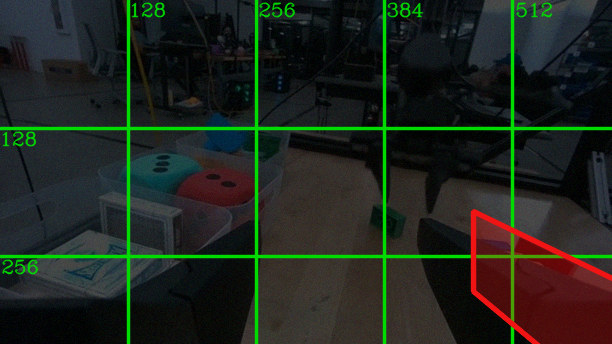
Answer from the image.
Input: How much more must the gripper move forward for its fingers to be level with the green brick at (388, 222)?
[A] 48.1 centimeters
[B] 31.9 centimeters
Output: [B] 31.9 centimeters
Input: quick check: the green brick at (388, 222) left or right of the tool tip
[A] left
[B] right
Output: [B] right
